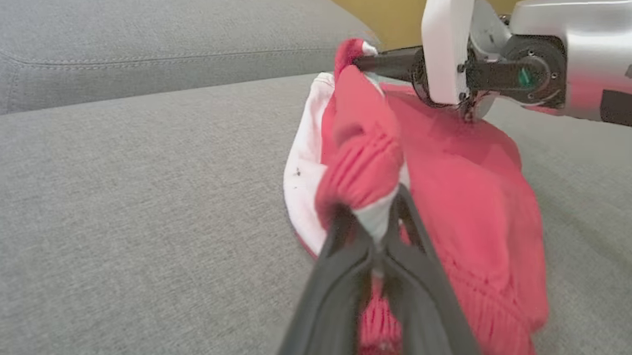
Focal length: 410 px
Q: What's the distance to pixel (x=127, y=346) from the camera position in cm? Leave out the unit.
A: 16.9
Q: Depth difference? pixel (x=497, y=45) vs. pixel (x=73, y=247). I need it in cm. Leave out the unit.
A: 4.3
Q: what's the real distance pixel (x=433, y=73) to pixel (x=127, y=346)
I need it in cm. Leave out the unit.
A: 21.4
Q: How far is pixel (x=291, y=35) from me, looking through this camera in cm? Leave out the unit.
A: 58.9
